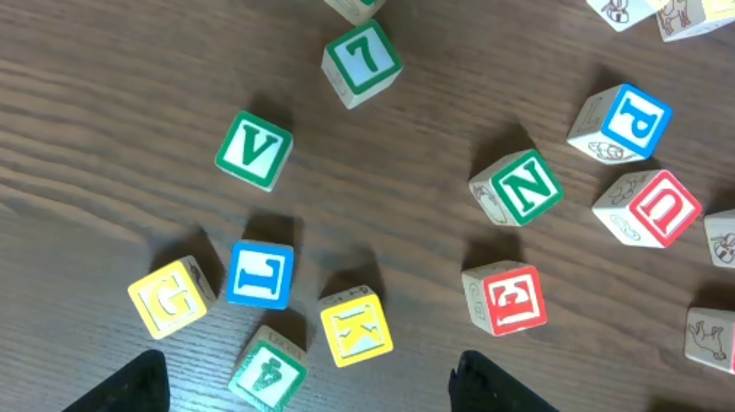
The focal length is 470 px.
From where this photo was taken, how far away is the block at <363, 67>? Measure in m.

I'd say 0.24 m.

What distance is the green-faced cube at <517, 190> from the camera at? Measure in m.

0.24 m from the camera.

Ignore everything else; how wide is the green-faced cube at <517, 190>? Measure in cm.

About 4 cm, judging by the image.

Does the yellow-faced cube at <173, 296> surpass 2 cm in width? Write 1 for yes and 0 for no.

1

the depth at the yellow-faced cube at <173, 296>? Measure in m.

Depth: 0.23 m.

